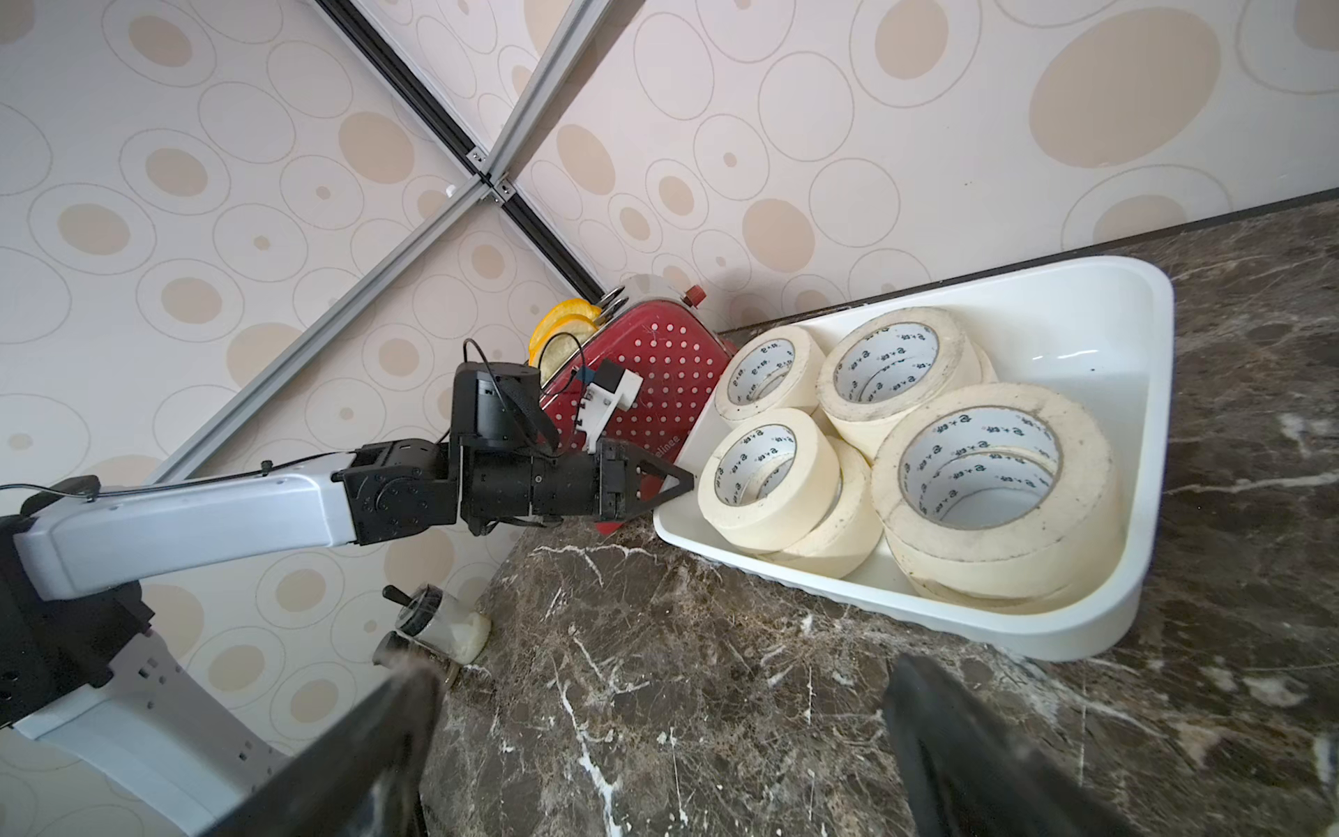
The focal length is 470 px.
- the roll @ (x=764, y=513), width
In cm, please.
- 10.9 centimeters
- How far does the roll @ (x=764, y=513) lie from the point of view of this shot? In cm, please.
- 34.2 centimeters
